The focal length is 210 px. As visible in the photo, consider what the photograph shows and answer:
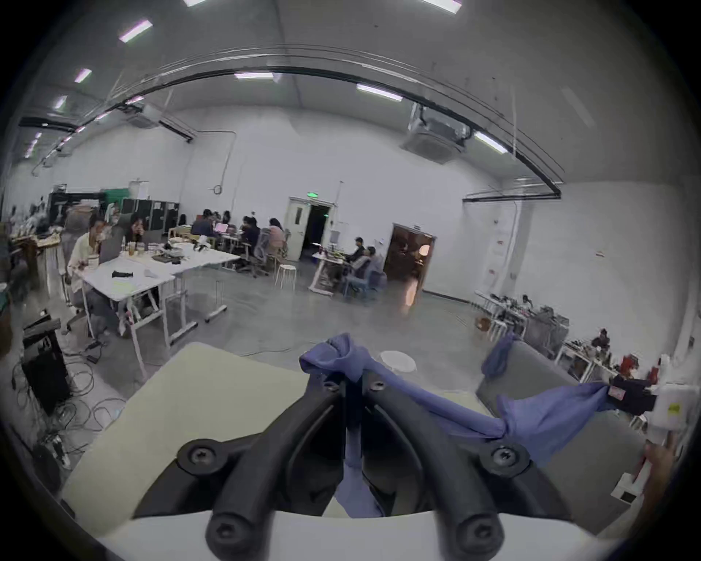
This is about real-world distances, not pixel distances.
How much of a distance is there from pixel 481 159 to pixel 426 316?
5790 millimetres

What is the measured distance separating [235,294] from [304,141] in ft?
18.254

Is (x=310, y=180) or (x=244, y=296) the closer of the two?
(x=244, y=296)

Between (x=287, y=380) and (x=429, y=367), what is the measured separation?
2134mm

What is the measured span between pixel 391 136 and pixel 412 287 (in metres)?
5.507

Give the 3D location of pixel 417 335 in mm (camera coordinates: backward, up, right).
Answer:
(-3559, -977, 1209)

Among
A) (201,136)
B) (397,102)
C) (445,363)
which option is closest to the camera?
(445,363)

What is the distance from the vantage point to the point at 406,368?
154.9 centimetres

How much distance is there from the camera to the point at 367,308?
4.263 metres

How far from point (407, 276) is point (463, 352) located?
4.593 meters

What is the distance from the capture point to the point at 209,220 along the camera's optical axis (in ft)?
12.592

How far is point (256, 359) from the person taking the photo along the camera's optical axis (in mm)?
1805

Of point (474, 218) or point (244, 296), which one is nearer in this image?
point (244, 296)

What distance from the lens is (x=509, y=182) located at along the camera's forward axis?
227.27 inches

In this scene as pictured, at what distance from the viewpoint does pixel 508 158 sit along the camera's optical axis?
4.586 meters

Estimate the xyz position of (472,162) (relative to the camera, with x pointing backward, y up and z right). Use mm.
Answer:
(-5965, 4349, 4451)

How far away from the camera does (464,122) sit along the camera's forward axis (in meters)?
2.364

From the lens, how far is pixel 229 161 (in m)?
5.697

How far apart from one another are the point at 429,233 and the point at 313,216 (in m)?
4.051

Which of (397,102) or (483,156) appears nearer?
(397,102)

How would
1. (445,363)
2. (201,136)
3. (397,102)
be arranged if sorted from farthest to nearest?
(201,136) → (397,102) → (445,363)

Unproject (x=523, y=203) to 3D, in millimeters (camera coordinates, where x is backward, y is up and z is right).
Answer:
(-5429, 2792, 6178)

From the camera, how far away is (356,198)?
252.57 inches
